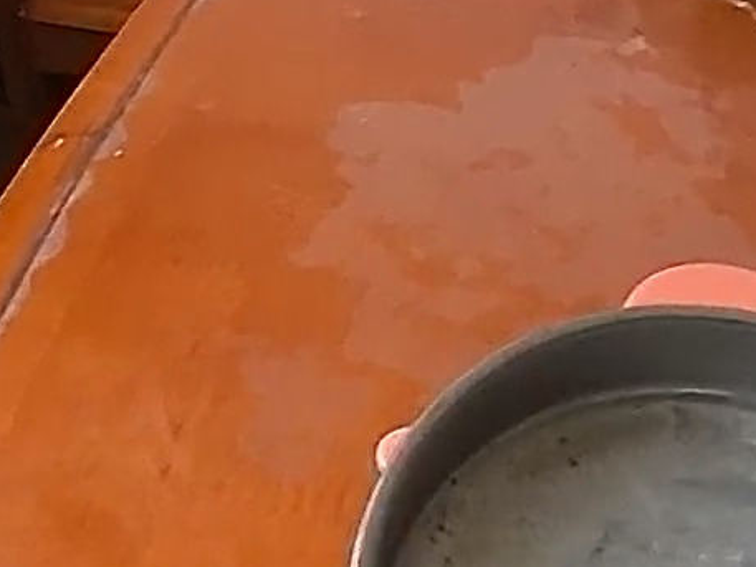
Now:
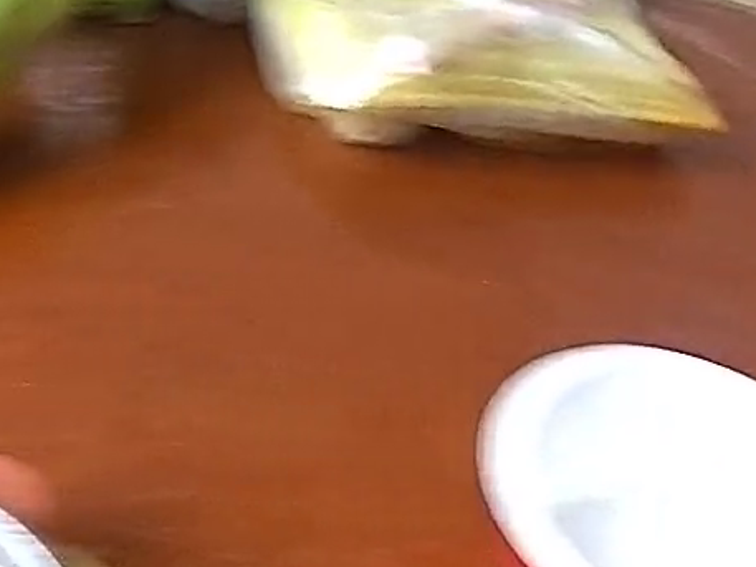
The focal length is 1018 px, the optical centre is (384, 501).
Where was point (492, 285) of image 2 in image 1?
out of view
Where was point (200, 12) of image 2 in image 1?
out of view
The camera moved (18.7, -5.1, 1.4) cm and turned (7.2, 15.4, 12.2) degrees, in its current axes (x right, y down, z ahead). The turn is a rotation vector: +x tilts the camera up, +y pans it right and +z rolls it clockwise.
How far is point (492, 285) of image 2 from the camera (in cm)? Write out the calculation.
Same point in image 1: out of view, so can't triangulate
Estimated depth: about 38.5 cm
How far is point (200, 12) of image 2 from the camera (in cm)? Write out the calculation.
Same point in image 1: out of view, so can't triangulate
Estimated depth: about 52.0 cm
